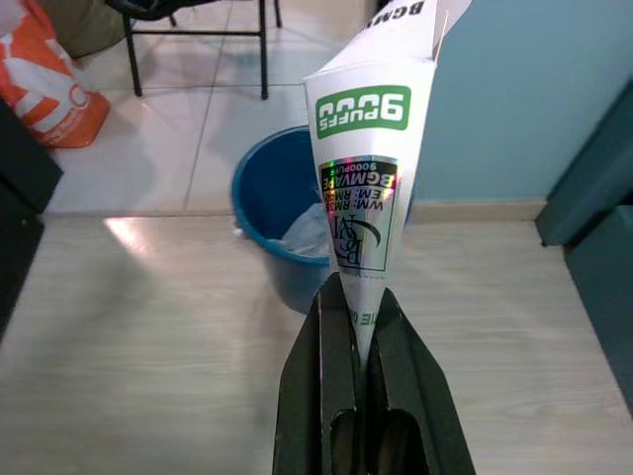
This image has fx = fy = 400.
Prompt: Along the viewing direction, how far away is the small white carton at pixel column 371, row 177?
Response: About 73 millimetres.

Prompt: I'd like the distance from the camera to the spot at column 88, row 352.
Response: About 810 millimetres.

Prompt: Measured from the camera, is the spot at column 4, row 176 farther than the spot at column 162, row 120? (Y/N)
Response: N.

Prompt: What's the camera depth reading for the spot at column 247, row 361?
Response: About 785 millimetres.

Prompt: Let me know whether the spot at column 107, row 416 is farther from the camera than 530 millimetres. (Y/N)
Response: Y.

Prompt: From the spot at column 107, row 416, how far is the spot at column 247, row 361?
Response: About 284 millimetres.

